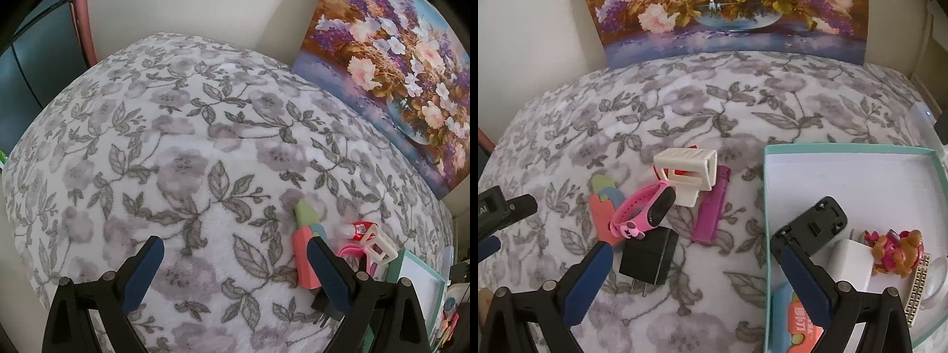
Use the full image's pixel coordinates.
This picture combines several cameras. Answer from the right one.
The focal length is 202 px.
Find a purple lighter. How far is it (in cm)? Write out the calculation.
Position in the image: (713, 205)
Endpoints: (700, 202), (722, 207)
Apparent size = √((722 − 700)² + (207 − 202)²) = 23 px
Actual size ≈ 2.1 cm
Depth = focal length × actual size / apparent size = 202 × 2.1 / 23 = 18.4 cm
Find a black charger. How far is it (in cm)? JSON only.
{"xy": [650, 255], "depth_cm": 15.8}
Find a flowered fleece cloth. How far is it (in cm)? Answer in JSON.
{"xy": [659, 109], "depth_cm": 28.3}
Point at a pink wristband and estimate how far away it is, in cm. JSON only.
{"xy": [645, 211], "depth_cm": 15.5}
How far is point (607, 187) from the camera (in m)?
0.214
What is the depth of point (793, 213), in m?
0.173
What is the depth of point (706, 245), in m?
0.180
